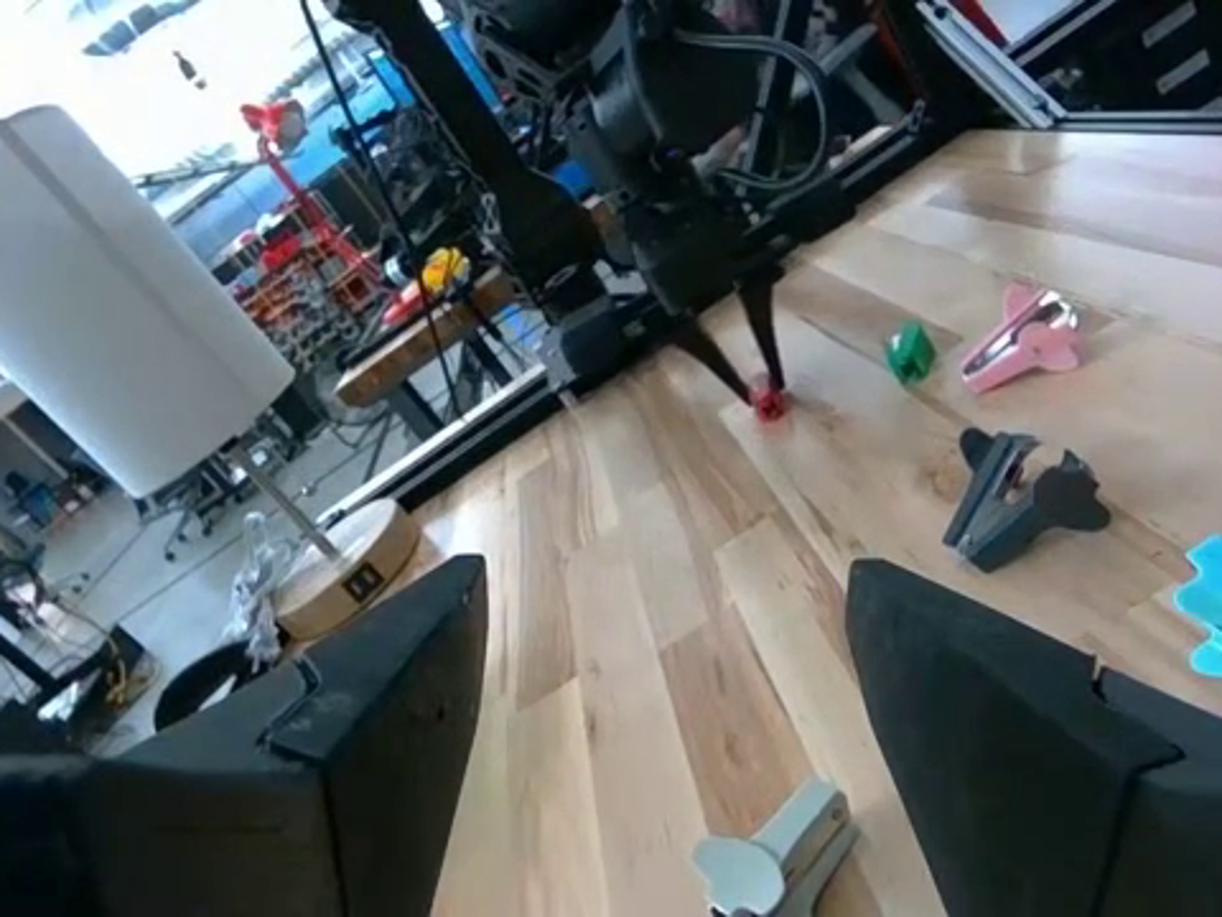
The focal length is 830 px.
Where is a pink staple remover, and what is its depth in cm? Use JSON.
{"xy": [1029, 345], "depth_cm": 38.1}
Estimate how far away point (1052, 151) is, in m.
0.581
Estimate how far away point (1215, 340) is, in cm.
33.9
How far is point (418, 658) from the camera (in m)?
0.075
